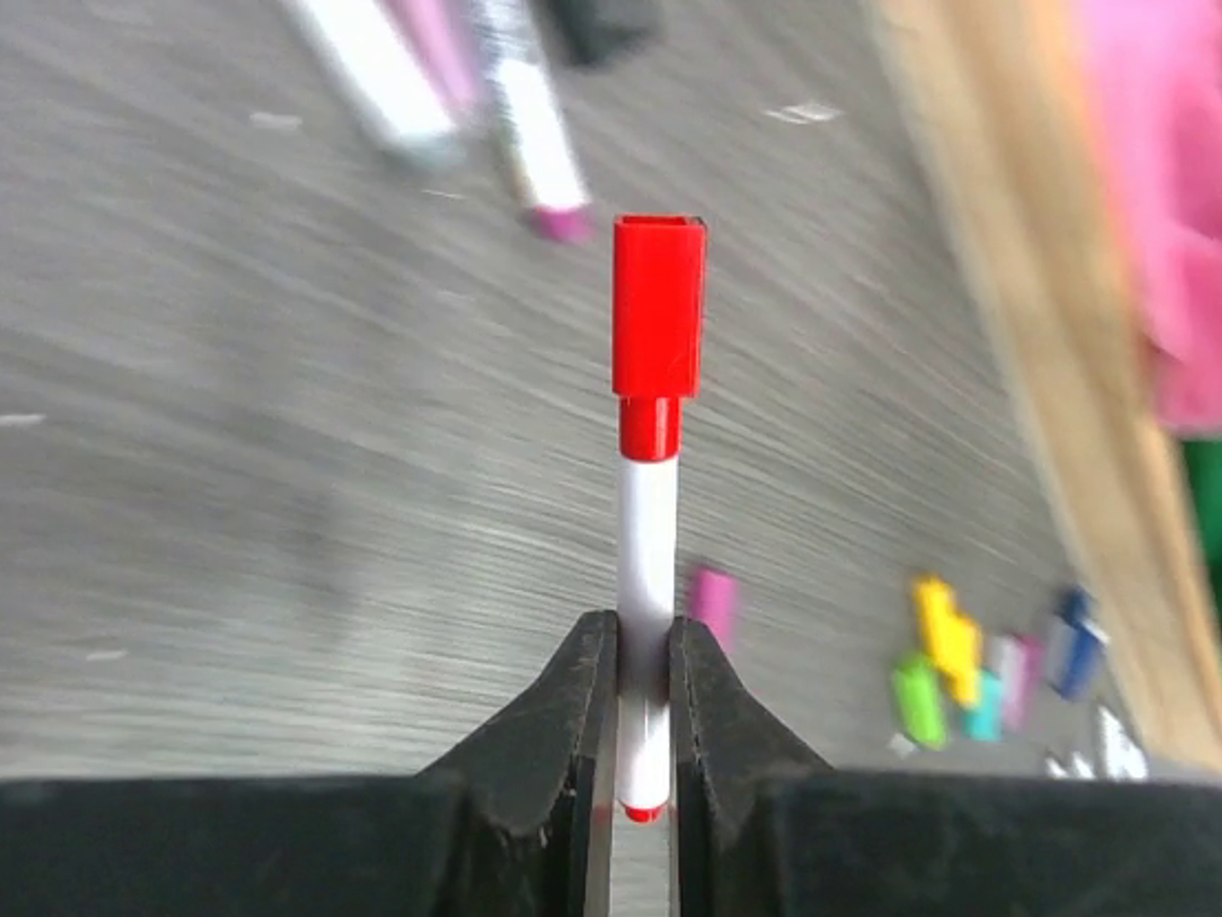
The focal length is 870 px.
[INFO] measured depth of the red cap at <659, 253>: 0.111 m
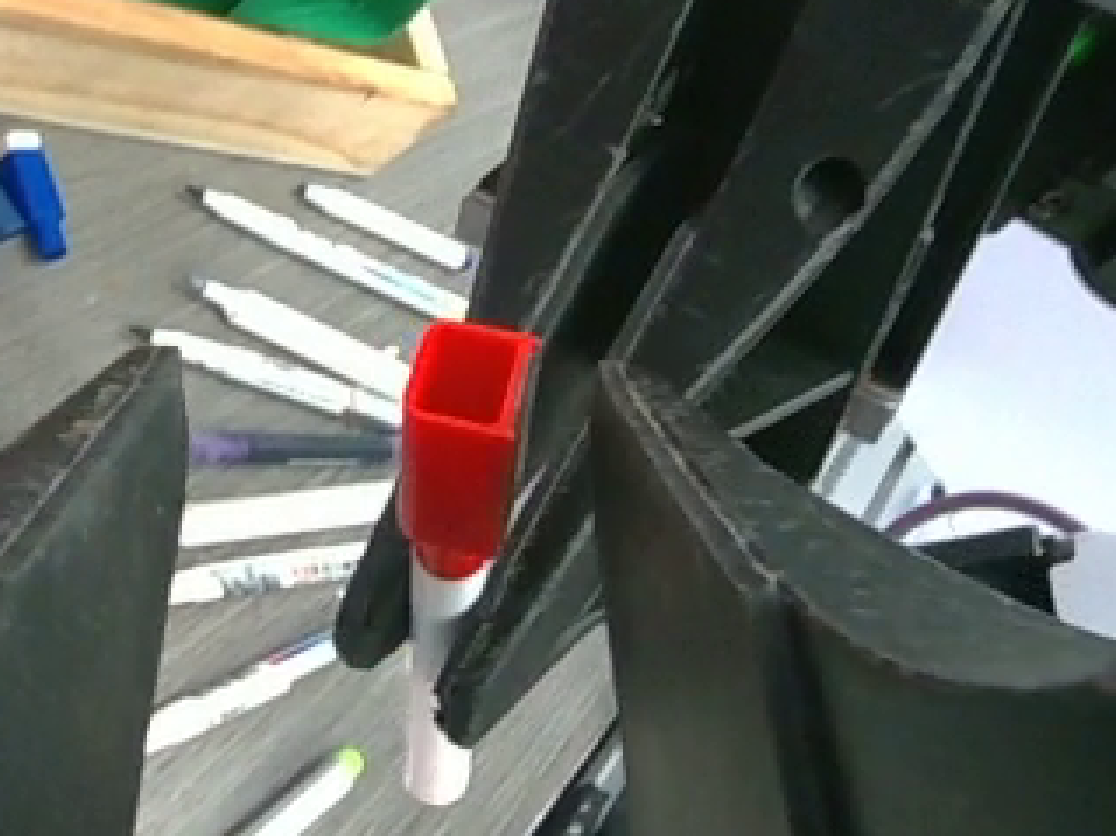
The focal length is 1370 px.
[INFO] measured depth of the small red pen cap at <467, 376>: 0.141 m
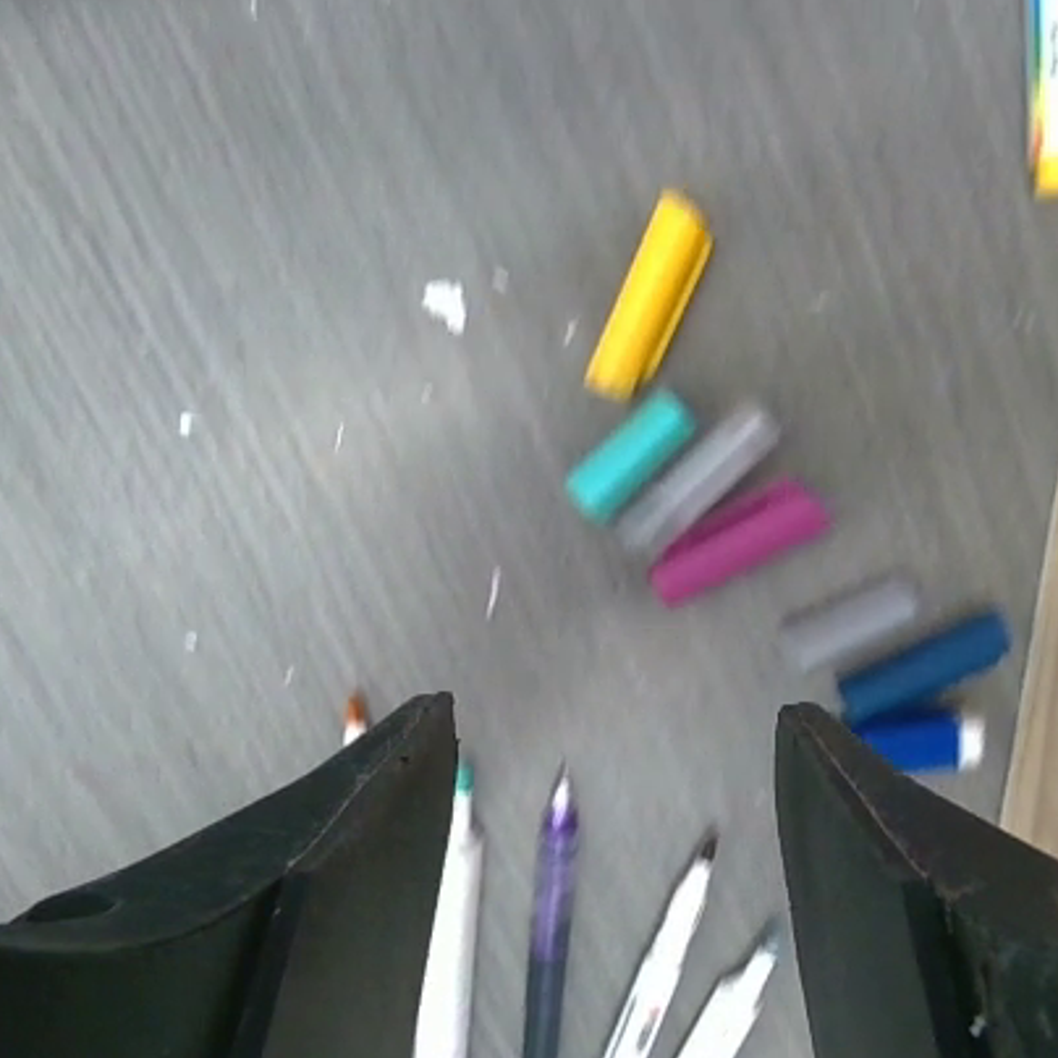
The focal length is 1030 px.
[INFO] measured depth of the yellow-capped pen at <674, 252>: 0.214 m
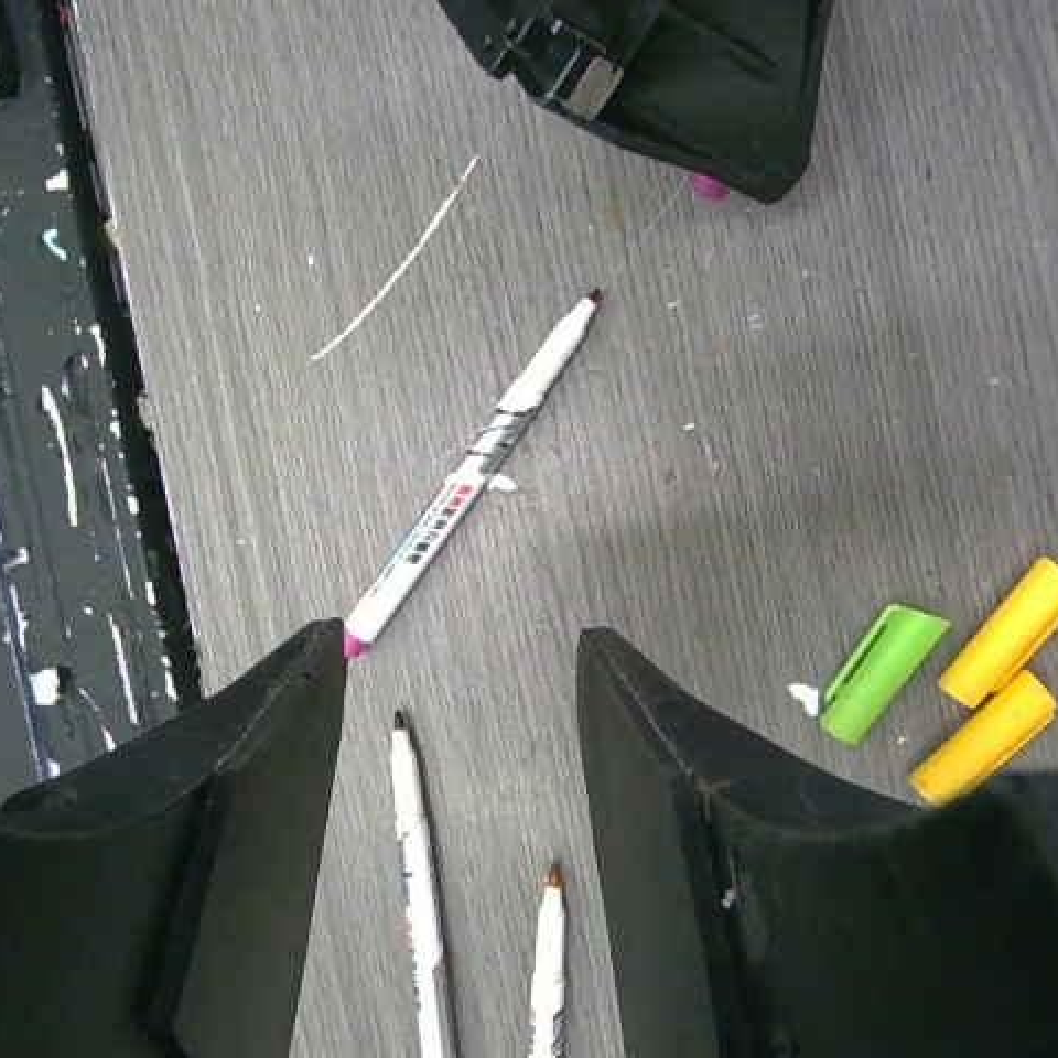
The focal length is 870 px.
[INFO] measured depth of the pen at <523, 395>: 0.250 m
